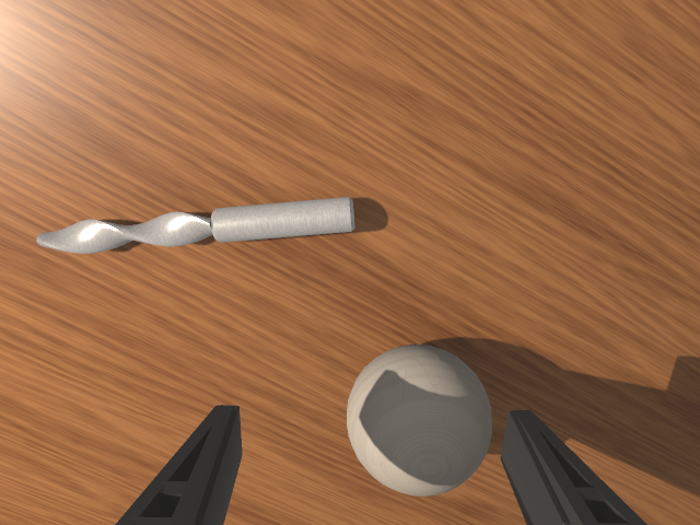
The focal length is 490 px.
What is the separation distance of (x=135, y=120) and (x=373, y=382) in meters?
0.11

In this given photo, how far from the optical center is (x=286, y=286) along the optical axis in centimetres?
16.8

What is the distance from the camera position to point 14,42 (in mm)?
141

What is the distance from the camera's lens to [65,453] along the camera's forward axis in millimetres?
191

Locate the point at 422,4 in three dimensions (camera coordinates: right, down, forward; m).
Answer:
(0.020, -0.072, 0.139)

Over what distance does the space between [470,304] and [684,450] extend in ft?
0.36

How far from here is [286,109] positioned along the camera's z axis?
0.15 m

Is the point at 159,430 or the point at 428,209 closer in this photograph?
the point at 428,209

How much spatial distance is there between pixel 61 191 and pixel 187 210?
1.55 inches

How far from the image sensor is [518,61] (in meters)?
0.14

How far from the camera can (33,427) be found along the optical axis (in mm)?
187

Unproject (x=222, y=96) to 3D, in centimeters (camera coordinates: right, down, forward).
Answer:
(-3.8, -4.9, 14.7)

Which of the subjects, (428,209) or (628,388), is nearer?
(428,209)

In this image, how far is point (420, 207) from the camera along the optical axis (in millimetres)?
159

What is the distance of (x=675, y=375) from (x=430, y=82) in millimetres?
139

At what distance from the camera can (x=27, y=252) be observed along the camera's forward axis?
163mm

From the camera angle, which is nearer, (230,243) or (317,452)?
(230,243)
